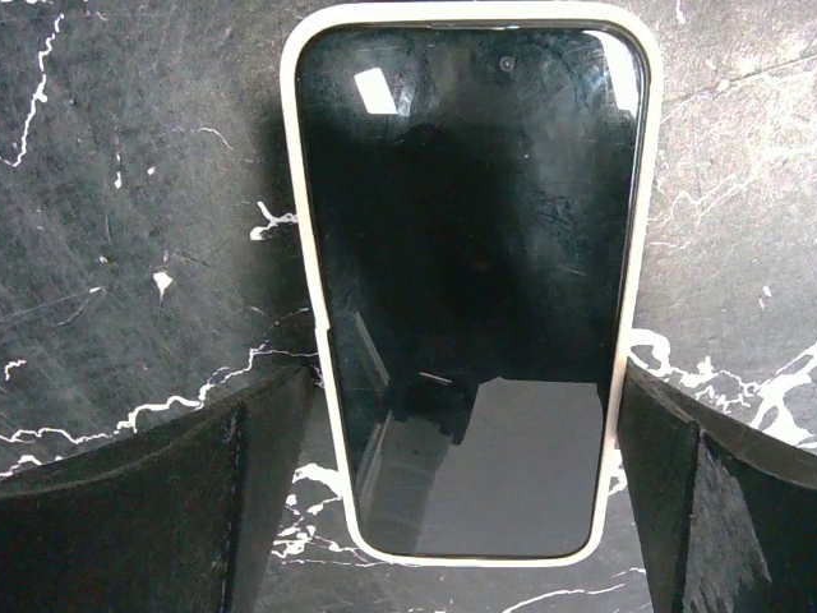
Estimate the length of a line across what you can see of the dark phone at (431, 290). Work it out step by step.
Physical size: about 7.0 cm
Opposite edges: (323, 290), (622, 292)
Size in pixels = sqrt((622 - 323)^2 + (292 - 290)^2) = 299 px
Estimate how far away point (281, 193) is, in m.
0.128
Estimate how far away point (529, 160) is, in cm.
11.7
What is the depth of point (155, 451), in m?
0.086
